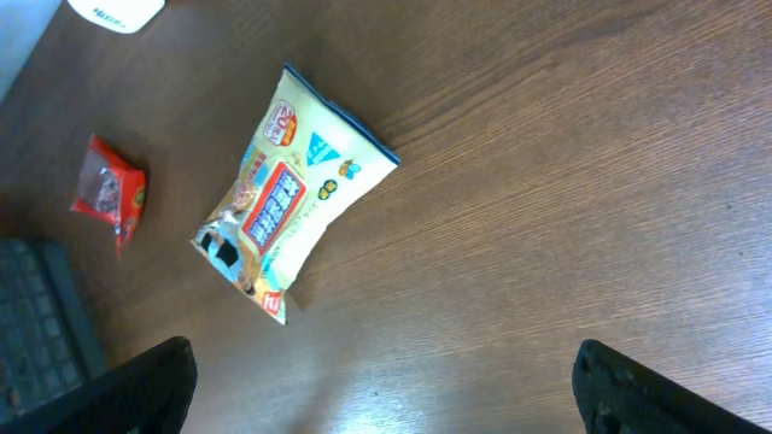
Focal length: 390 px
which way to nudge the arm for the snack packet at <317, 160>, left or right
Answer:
left
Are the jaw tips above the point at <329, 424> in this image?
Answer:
yes
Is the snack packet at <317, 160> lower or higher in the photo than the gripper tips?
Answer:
higher
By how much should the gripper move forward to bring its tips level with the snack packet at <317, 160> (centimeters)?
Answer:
25
